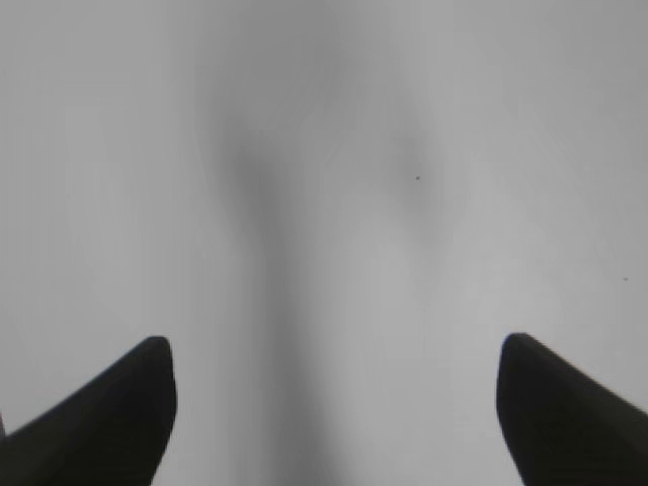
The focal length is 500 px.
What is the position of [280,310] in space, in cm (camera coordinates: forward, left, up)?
(35.6, 3.3, -5.8)

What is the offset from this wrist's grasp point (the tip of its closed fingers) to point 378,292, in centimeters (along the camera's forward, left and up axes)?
(21.3, -3.2, -1.0)

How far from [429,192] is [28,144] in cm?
33.5

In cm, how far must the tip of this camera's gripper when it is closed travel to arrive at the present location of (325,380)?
23.9

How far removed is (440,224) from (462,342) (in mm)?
77

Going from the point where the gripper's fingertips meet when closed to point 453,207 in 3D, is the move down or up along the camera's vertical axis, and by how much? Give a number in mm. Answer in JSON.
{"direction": "up", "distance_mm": 46}

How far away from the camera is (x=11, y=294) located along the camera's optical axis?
428 mm

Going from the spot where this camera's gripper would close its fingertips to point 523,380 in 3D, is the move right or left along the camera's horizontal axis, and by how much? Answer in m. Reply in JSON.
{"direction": "right", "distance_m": 0.039}

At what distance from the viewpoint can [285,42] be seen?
0.346 metres

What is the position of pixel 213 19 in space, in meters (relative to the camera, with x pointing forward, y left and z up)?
(0.365, 0.083, 0.153)

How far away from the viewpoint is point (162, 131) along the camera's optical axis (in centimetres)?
37.9

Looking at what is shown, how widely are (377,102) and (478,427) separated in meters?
0.219

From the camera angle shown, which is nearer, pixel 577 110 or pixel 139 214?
pixel 577 110

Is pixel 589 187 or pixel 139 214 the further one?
pixel 139 214

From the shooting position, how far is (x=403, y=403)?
0.331 meters

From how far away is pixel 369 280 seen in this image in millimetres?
335

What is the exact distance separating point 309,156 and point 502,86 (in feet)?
0.429

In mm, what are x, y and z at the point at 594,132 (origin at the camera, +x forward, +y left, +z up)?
(291, -155, 56)

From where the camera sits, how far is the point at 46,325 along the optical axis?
0.419 meters

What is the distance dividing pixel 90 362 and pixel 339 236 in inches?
9.32

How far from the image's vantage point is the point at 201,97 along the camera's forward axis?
368 millimetres

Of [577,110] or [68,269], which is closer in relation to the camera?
[577,110]

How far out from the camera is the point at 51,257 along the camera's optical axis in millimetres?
416

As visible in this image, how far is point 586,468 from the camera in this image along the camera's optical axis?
0.083 m

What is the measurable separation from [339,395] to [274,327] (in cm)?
6.6
